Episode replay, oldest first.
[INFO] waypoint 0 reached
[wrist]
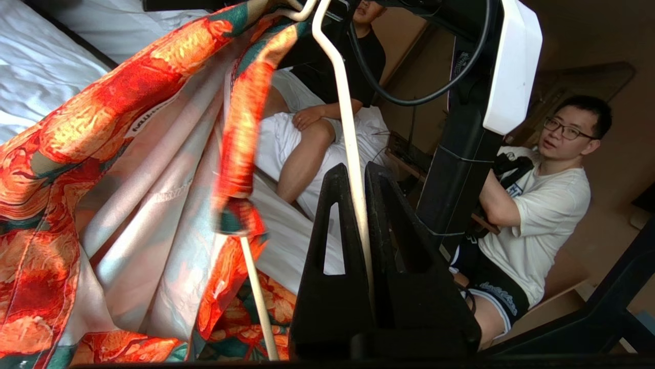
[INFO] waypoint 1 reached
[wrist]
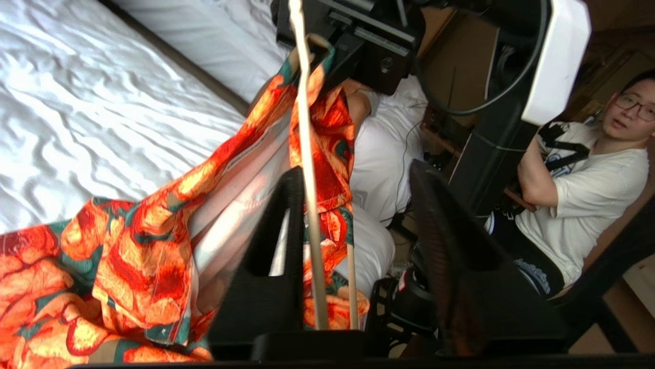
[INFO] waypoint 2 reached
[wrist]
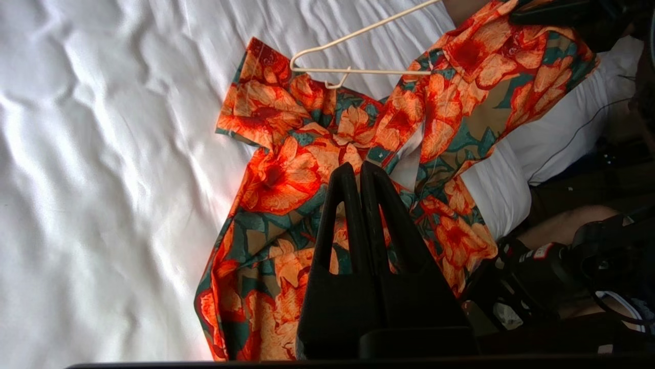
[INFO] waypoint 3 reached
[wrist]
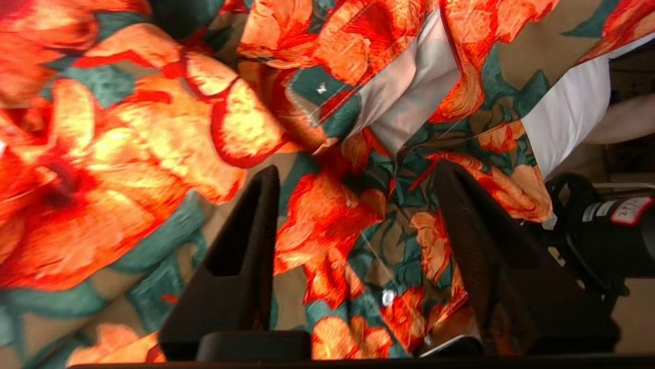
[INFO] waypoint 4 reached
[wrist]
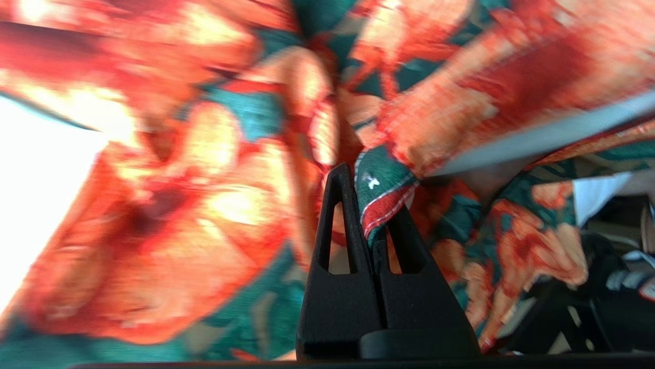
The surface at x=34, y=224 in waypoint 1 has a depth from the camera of 41.1 centimetres.
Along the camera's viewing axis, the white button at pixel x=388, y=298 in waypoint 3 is 25.6 centimetres out.
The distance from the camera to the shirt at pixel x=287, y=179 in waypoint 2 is 35.0 centimetres.
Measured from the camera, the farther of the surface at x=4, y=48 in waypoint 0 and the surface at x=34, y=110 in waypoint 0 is the surface at x=4, y=48 in waypoint 0.
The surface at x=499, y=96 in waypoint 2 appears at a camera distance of 37.7 centimetres.
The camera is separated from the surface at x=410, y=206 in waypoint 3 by 27.2 centimetres.
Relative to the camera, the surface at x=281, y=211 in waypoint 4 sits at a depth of 15.7 centimetres.
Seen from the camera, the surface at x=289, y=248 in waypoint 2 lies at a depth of 36.0 centimetres.
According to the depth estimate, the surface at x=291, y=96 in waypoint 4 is 16.0 centimetres from the camera.
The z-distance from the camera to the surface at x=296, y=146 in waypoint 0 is 146.4 centimetres.
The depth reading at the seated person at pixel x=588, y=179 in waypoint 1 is 93.3 centimetres.
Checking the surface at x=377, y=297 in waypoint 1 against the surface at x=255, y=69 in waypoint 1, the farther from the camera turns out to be the surface at x=255, y=69 in waypoint 1.
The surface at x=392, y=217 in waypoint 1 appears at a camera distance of 157.0 centimetres.
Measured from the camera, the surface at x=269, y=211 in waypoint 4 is 15.7 centimetres away.
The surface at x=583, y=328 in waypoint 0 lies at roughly 19.4 centimetres from the camera.
